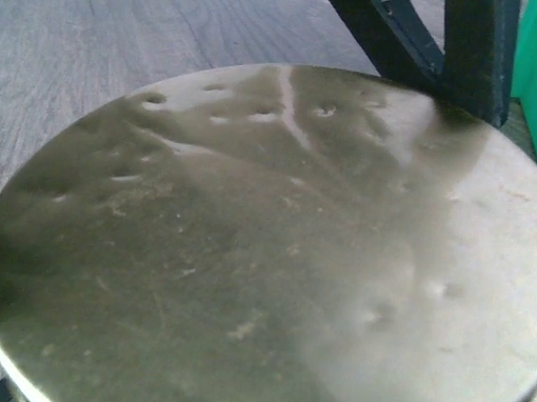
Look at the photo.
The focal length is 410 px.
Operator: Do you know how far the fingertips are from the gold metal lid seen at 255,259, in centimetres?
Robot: Around 5.2 centimetres
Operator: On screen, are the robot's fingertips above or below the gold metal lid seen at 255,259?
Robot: Below
